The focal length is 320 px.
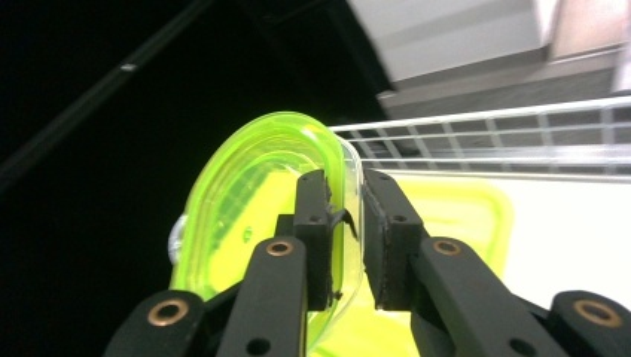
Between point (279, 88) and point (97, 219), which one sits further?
point (279, 88)

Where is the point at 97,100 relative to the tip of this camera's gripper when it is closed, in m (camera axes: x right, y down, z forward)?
(-0.661, -0.240, 0.850)

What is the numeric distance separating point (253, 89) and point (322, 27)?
1.201 feet

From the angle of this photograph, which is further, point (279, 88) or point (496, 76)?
point (496, 76)

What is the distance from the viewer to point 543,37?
1.427m

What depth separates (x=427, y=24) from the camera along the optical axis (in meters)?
1.614

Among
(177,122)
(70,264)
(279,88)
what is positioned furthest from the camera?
(279,88)

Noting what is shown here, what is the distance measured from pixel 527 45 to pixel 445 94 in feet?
1.326

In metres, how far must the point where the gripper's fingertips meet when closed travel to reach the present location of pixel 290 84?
1.402

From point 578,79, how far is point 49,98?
187.6cm

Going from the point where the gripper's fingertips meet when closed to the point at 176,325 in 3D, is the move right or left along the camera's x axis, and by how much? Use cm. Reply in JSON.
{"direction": "left", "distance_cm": 3.2}

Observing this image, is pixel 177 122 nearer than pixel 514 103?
Yes

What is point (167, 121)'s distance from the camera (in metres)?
1.115

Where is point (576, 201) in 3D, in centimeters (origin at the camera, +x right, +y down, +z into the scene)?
(14.7, 1.3, 18.1)

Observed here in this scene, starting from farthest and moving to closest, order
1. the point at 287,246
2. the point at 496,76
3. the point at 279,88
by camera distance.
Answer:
the point at 496,76 > the point at 279,88 > the point at 287,246

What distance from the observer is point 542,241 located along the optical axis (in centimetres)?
17.8

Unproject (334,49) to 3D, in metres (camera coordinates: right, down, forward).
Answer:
(0.073, -0.491, 1.236)

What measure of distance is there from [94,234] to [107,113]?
0.376 meters

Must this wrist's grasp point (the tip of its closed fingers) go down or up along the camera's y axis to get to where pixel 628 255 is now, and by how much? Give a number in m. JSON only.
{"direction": "down", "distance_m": 0.030}

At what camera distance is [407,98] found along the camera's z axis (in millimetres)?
1875

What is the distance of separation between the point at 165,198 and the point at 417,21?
1.440 metres

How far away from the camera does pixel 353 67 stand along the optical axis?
125.7 centimetres

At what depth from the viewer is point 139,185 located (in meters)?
1.074

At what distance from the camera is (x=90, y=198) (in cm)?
98.1

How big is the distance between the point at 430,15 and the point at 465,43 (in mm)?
222

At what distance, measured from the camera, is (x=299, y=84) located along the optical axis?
144.7 centimetres

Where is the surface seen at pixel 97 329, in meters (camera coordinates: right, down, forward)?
(-0.695, 0.484, 1.025)
